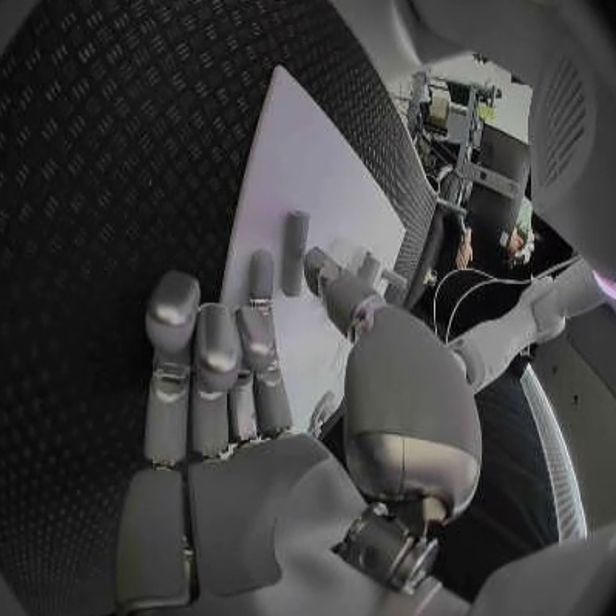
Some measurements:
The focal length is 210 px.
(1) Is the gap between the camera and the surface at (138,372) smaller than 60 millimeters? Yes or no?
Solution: no
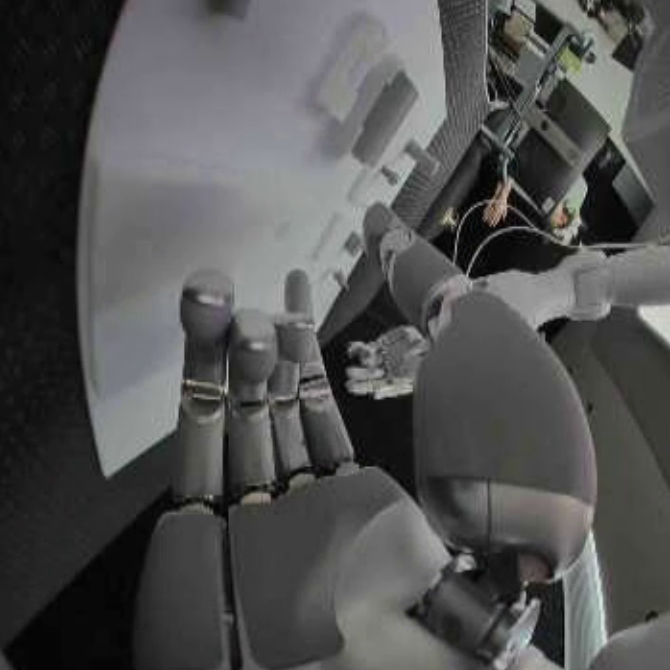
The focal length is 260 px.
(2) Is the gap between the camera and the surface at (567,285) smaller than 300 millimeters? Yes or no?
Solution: no
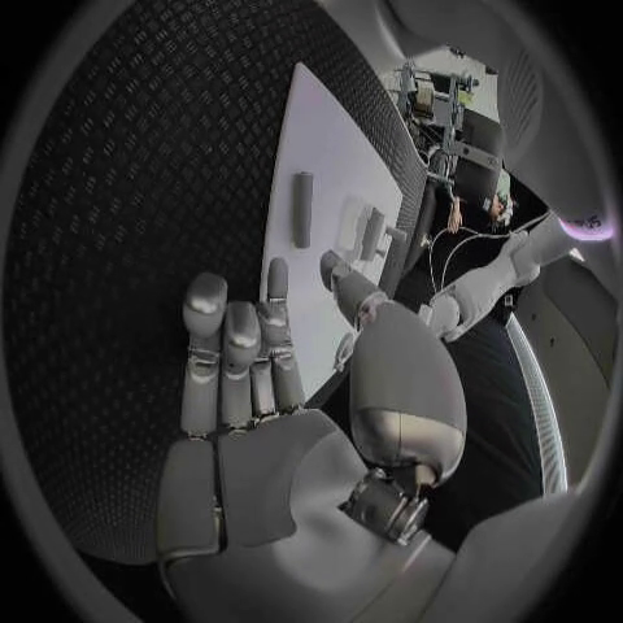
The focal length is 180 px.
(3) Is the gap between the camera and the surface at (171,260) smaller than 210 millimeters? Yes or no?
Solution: yes
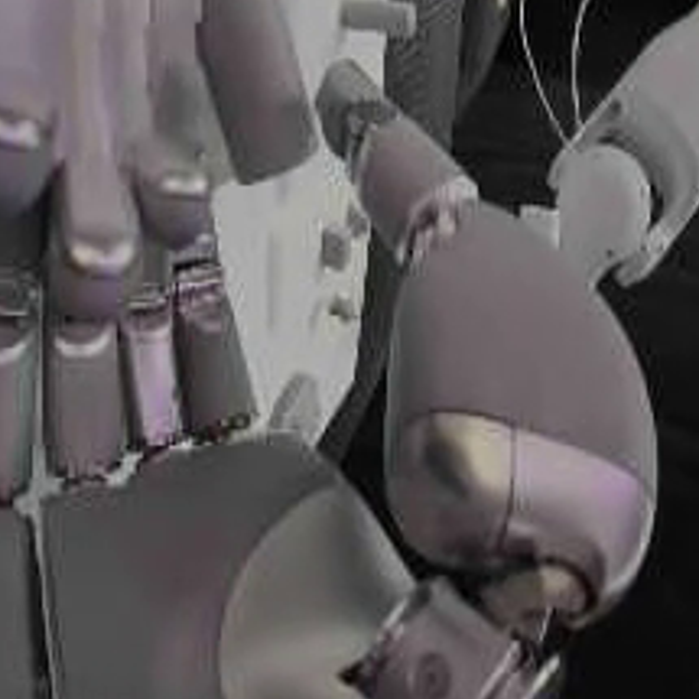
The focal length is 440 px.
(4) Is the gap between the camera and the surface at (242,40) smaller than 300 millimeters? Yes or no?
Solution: yes
